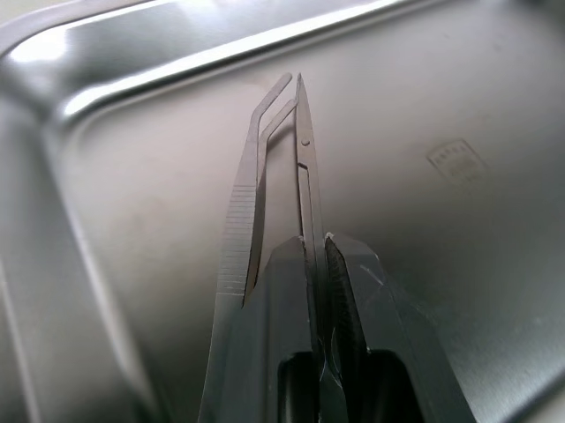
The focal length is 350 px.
What's farther from the viewpoint: point 158,396 or point 92,142?
Point 92,142.
Point 281,315 and point 236,41: which of them is farther from the lens?
Point 236,41.
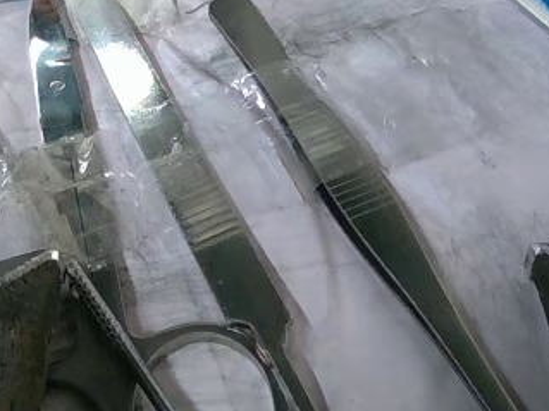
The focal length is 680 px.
Point 50,64 and the instruments near 197,234: which of them is farther from the lens?
Point 50,64.
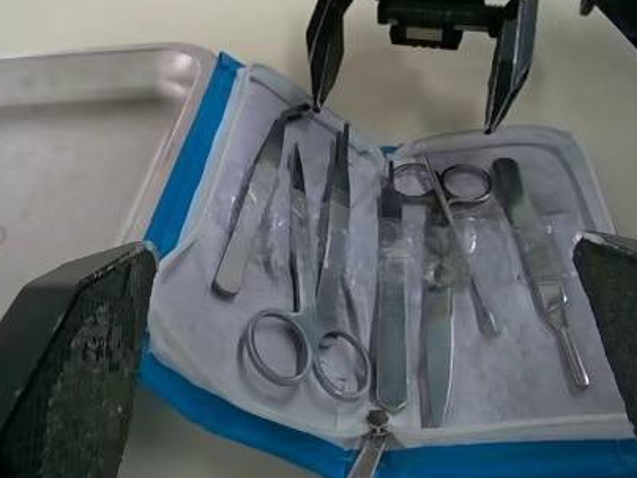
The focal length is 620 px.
The instruments near 385,267 and point 557,134: which of them is farther from the lens?
Point 557,134.
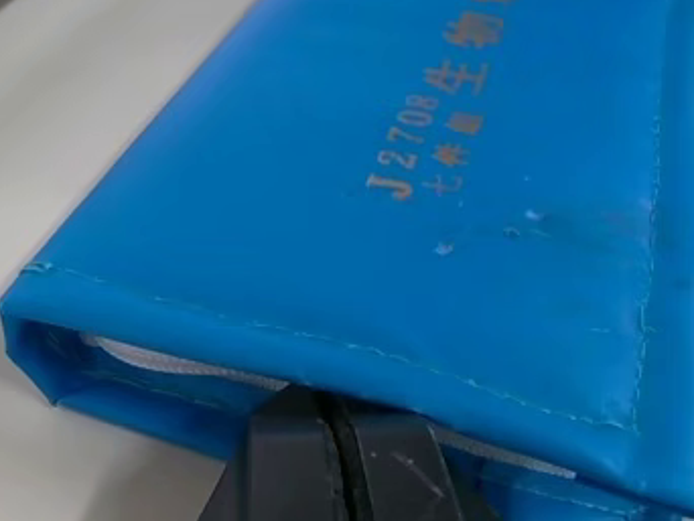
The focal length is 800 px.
The blue surgical instrument pack near 406,185 and point 27,88: which of them is farther from the lens?
Point 27,88.
